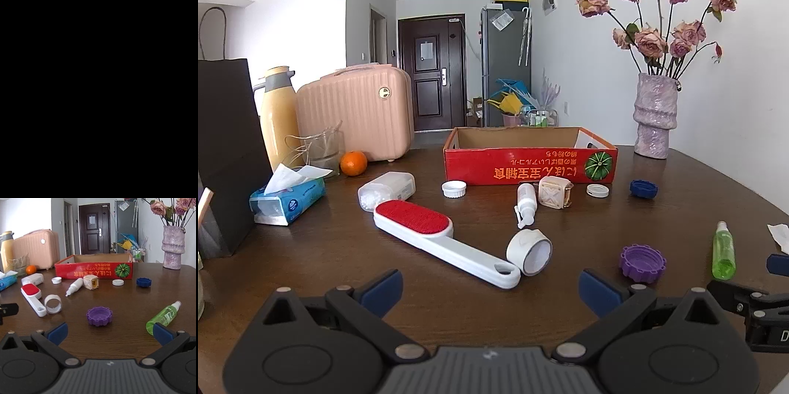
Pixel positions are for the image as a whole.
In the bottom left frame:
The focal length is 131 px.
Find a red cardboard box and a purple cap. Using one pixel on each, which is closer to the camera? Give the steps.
Red cardboard box: pixel (93, 270), depth: about 50.5 cm
Purple cap: pixel (99, 316), depth: about 27.7 cm
Comparison: 27.7 < 50.5
Answer: purple cap
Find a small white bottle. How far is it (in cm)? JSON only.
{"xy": [75, 286], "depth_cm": 40.8}
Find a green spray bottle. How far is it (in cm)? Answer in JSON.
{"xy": [164, 317], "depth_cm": 23.8}
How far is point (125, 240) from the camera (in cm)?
272.5
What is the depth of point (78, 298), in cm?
38.1
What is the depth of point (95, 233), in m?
4.534
